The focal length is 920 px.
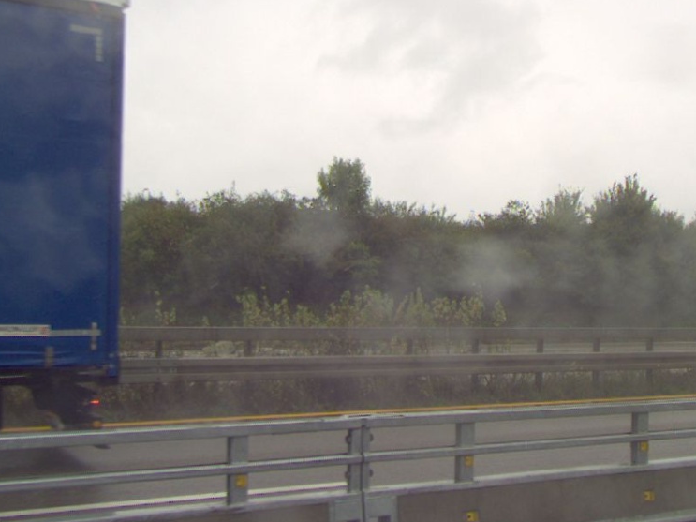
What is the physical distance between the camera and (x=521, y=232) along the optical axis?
4813cm

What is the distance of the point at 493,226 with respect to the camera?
49.0 meters

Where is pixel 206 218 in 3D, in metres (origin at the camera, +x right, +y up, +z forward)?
(-1.28, 0.37, 8.46)

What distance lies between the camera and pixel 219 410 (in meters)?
8.60

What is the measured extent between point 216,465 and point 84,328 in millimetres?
1637

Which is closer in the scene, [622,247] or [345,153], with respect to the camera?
[345,153]

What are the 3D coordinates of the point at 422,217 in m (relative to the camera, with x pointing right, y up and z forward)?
(3.81, 2.09, 46.97)

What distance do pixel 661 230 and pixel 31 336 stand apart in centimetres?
4779

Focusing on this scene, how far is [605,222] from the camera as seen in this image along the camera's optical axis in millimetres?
50395

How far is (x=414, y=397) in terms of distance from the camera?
1415 cm

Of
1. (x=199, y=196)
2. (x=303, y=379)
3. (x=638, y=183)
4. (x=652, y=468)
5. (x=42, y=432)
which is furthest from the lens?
(x=638, y=183)

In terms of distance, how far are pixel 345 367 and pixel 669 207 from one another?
42.9m

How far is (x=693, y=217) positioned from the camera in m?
53.6

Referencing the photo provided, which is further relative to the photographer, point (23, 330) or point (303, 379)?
point (303, 379)

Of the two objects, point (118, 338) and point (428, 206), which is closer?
point (118, 338)

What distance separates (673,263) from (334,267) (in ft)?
67.2

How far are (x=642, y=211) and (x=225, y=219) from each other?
45.9m

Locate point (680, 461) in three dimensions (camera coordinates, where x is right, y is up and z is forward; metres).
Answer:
(2.38, -1.37, 6.47)

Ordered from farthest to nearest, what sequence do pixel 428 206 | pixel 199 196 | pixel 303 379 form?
pixel 428 206, pixel 303 379, pixel 199 196

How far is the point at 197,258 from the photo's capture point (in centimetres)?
836

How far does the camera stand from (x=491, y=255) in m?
46.0

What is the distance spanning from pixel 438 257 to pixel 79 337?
36.9 metres

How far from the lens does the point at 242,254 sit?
852 cm
